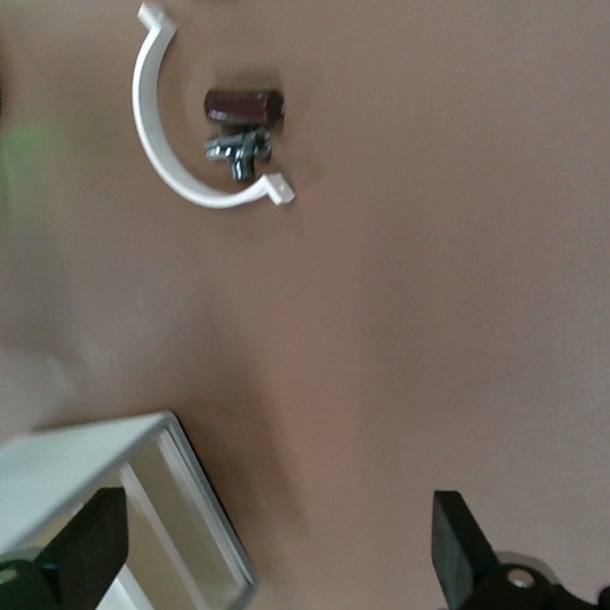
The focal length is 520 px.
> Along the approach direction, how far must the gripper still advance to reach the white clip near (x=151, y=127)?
33.0 cm.
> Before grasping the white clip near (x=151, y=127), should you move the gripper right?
No.
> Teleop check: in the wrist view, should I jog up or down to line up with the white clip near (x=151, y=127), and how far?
21.3 cm up.
